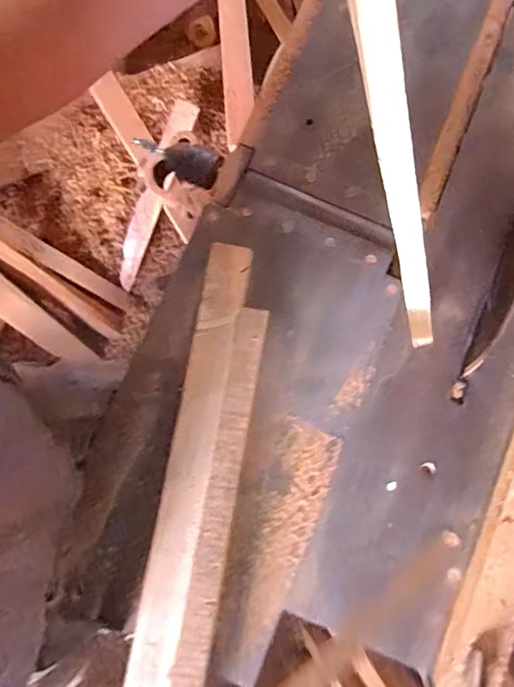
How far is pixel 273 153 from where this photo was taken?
0.615 m

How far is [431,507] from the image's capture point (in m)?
0.609

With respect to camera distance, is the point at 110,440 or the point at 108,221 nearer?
the point at 110,440

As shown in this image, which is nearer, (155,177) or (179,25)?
(155,177)

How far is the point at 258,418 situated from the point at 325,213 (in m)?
0.253

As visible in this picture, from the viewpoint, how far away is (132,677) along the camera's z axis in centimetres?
61.3

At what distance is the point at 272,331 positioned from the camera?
0.627 metres

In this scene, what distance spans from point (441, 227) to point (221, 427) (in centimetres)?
34.9

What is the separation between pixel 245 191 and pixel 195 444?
29.4 cm

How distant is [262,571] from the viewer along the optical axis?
0.632 meters

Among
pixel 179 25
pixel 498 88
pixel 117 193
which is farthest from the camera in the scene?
pixel 179 25

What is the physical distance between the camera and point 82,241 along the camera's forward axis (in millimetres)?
1213

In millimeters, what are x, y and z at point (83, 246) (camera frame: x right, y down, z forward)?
(-393, -233, 1221)

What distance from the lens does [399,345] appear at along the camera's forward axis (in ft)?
1.980

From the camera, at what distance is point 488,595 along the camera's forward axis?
56.9cm

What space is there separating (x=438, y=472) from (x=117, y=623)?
38.4 cm

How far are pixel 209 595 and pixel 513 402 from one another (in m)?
0.387

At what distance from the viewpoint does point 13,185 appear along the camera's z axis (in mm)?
1124

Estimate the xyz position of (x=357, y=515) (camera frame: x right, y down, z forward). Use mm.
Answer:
(115, 183, 618)

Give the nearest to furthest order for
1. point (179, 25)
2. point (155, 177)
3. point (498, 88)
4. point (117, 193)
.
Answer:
point (498, 88)
point (155, 177)
point (117, 193)
point (179, 25)

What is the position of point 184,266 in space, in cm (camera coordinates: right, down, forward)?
(-8.6, -9.8, 63.9)

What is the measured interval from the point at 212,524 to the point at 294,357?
19.2 cm

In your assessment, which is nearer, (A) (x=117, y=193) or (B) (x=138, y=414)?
(B) (x=138, y=414)
